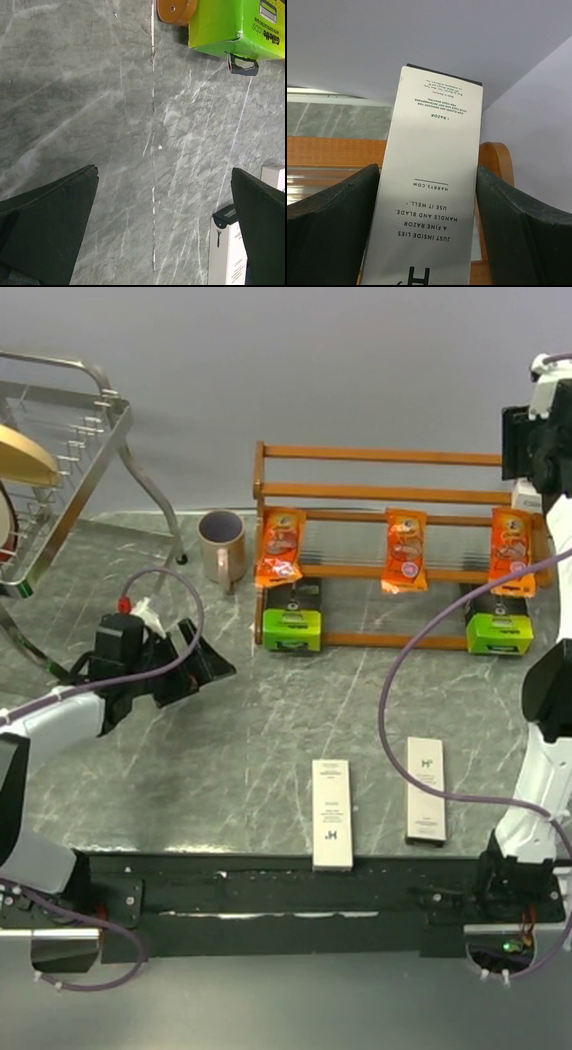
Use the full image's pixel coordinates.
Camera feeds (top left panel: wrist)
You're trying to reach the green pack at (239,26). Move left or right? Right.
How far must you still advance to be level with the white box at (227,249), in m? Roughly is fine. 0.01 metres.
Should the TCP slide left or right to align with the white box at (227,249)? Right.
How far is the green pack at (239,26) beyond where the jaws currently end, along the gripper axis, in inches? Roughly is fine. 4 inches.
